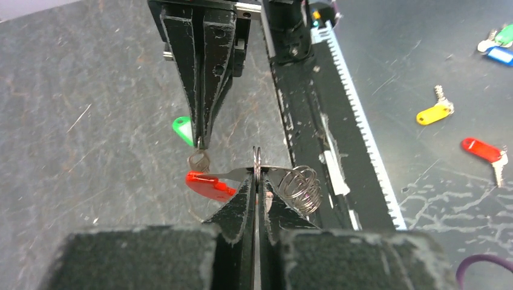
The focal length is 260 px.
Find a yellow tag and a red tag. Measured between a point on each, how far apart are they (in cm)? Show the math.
Yellow tag: pixel (432, 115), depth ≈ 39.8 cm
Red tag: pixel (481, 149), depth ≈ 36.6 cm
Difference in the image plane ≈ 7.3 cm
Depth difference = 39.8 − 36.6 = 3.2 cm
Distance = √(difference in the image plane² + depth difference²) = √(7.3² + 3.2²) = 8.0 cm
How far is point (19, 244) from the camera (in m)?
0.426
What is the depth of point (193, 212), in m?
0.403
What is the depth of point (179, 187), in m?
0.423
